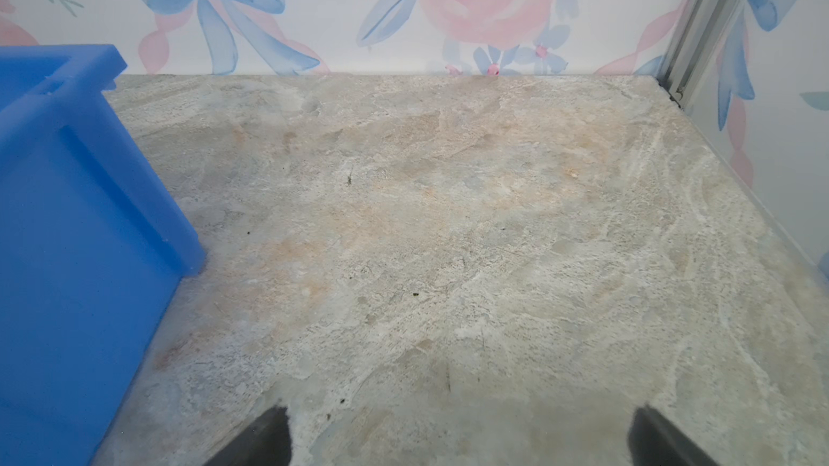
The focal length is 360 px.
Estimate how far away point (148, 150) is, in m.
0.295
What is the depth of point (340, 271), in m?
0.225
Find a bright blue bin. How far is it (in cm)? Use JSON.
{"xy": [88, 246], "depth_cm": 15.5}
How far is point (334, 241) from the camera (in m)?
0.239
